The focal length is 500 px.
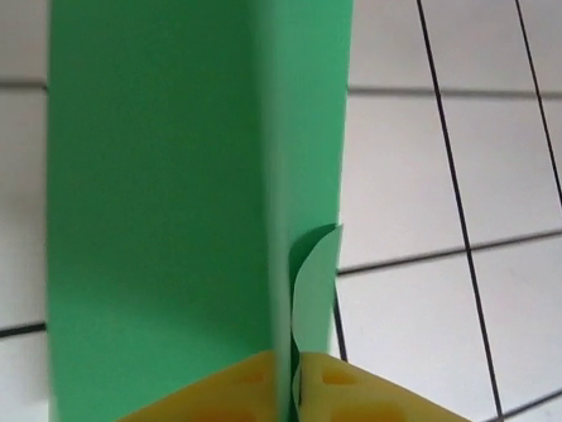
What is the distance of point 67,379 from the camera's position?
200 mm

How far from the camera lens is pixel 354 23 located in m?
0.292

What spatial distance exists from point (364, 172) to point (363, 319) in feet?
0.261

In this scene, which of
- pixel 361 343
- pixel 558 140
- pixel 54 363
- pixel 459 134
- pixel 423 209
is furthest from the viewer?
pixel 558 140

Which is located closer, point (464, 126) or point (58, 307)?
point (58, 307)

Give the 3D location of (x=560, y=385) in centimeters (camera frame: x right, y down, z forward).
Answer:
(18.1, 11.3, 32.2)

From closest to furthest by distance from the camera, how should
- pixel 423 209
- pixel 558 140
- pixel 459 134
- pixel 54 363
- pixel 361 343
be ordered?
pixel 54 363, pixel 361 343, pixel 423 209, pixel 459 134, pixel 558 140

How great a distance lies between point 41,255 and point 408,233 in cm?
19.0

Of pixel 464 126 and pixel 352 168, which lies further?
pixel 464 126

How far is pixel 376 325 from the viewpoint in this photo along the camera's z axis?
0.877 ft

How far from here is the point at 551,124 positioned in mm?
360

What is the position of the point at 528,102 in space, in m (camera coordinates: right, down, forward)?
(0.178, -0.078, 0.352)

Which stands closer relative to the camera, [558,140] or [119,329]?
[119,329]

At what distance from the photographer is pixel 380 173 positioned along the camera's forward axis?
0.283 m

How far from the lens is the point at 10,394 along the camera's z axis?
0.626 feet

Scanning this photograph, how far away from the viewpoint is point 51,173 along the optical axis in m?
0.208

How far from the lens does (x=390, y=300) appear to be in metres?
0.274

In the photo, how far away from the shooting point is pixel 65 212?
208mm

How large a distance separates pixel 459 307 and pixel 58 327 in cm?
21.5

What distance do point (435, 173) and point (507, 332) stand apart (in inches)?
4.27

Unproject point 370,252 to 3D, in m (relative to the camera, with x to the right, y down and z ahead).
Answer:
(0.049, 0.022, 0.273)

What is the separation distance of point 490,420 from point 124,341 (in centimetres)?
21.6

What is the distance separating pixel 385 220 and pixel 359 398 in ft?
0.698
